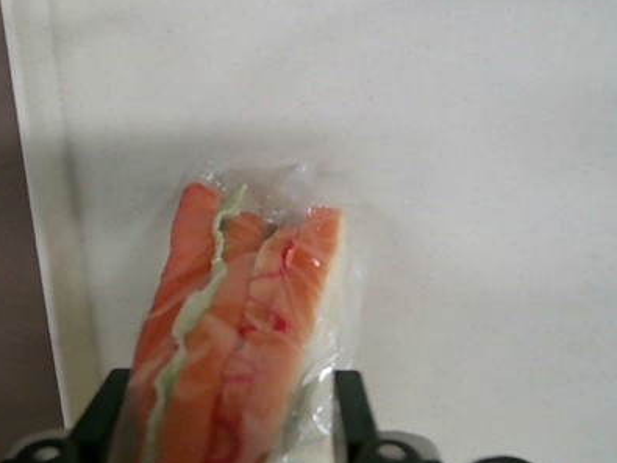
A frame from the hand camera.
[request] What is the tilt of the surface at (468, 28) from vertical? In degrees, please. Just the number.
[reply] 90
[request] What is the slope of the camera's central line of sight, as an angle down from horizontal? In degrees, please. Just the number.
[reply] 75
